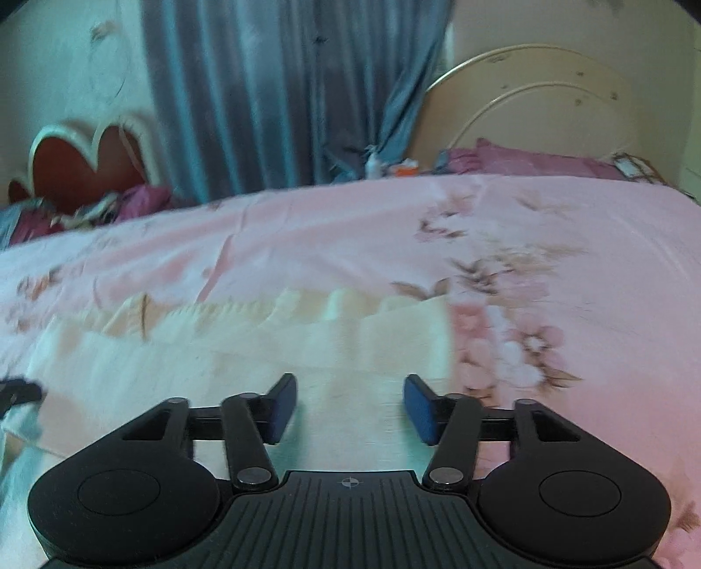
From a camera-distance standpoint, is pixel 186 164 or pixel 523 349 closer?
pixel 523 349

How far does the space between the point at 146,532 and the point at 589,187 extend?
0.614 metres

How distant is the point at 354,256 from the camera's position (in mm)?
314

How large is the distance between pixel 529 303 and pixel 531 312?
11 millimetres

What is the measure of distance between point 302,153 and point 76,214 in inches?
48.88

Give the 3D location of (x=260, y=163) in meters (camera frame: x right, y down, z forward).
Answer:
(-0.419, -0.652, 1.394)

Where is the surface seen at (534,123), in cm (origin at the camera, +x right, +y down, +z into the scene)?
(90.1, -87.6, 123.5)

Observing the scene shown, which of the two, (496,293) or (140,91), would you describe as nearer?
(496,293)

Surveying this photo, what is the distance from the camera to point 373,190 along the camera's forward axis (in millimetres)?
401

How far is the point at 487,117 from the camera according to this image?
49.16 inches

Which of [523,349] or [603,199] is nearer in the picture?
[523,349]

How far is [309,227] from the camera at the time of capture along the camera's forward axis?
35.0cm

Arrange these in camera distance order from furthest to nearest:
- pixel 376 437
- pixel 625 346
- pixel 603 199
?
pixel 603 199
pixel 625 346
pixel 376 437

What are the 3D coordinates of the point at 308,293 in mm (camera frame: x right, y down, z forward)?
(-34, -7, 266)

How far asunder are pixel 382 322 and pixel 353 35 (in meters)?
1.380

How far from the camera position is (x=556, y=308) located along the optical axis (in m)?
0.237

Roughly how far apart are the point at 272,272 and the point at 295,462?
0.188 meters

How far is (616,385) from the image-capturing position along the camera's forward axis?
172mm

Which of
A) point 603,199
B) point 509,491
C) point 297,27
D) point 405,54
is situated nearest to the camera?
point 509,491

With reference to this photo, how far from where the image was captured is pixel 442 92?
3.870ft

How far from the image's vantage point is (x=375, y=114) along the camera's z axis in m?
1.265

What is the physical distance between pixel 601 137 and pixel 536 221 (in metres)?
1.659

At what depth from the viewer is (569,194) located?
390mm
